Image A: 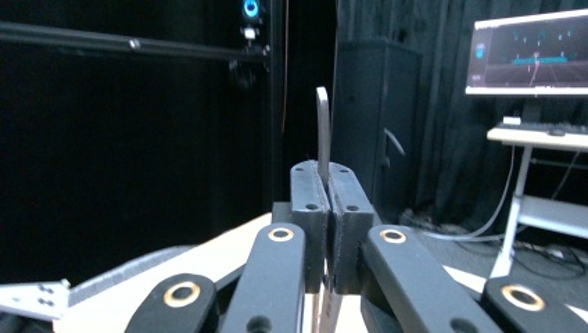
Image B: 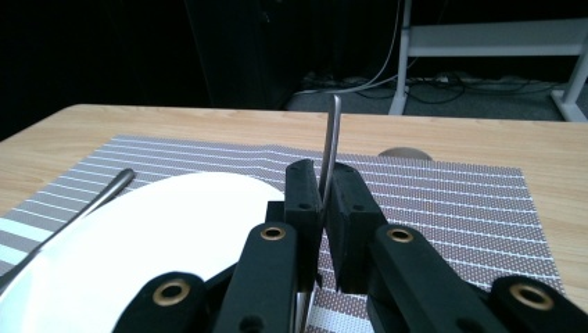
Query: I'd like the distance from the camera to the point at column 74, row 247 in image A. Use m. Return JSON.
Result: {"value_m": 1.03}
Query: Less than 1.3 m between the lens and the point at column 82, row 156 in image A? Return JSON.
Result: {"value": true}
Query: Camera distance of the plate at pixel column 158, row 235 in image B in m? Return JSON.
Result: {"value_m": 0.23}
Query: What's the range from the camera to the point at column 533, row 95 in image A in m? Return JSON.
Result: {"value_m": 1.41}
